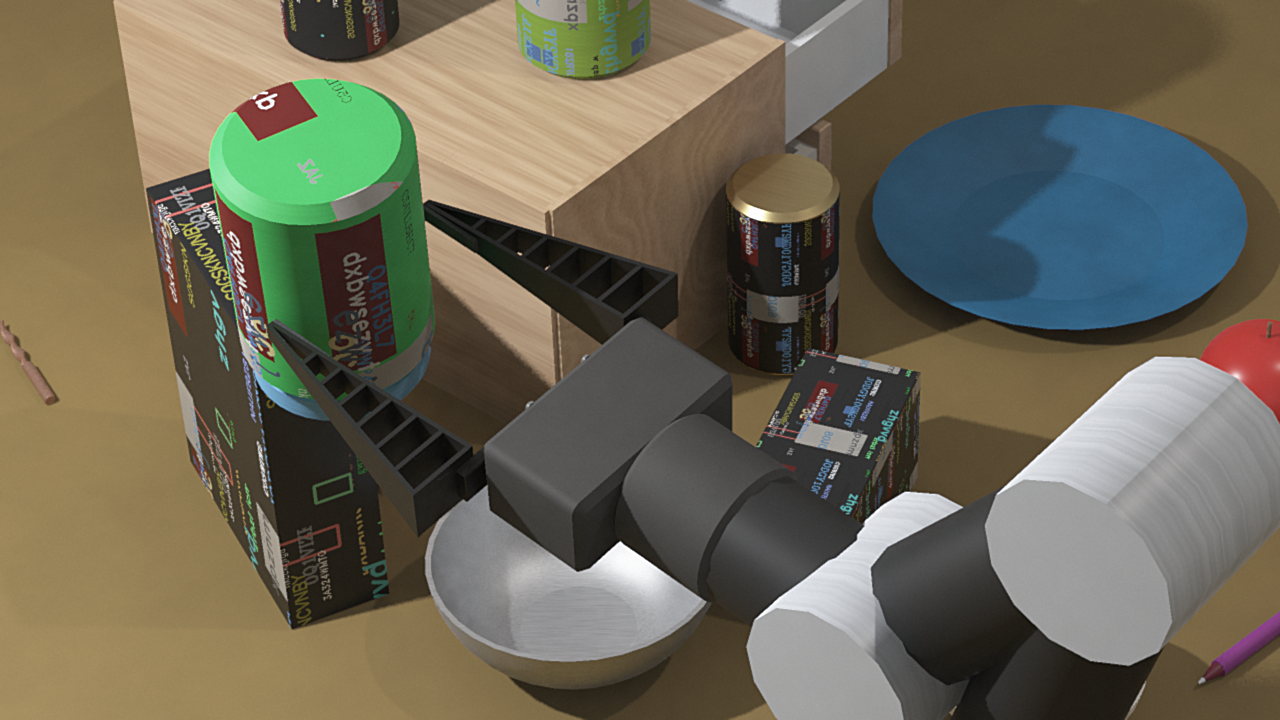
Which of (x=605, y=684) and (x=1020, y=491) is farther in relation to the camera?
(x=605, y=684)

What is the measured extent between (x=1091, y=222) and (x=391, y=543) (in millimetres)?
506

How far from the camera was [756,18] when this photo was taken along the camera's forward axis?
6.588ft

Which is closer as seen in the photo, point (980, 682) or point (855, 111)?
point (980, 682)

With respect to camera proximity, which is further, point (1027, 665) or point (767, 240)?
point (767, 240)

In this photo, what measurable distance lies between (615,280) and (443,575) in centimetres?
37.5

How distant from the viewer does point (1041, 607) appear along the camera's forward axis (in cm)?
111.6

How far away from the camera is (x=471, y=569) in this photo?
172.4 centimetres

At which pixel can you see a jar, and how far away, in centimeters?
(325, 234), 130.9 centimeters

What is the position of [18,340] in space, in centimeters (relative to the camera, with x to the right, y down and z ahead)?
(-38.1, -1.2, 192.9)

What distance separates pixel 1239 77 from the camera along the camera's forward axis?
210.3cm

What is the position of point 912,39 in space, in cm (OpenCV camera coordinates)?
(18.6, -21.9, 214.9)

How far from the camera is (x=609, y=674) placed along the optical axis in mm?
1636

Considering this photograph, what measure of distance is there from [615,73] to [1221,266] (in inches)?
15.55

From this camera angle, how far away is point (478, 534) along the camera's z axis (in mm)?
1731

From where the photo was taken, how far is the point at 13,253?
6.550ft

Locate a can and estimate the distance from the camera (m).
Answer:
(782,261), 1.819 m

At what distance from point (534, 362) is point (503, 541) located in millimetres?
117

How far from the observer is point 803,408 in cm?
173.4
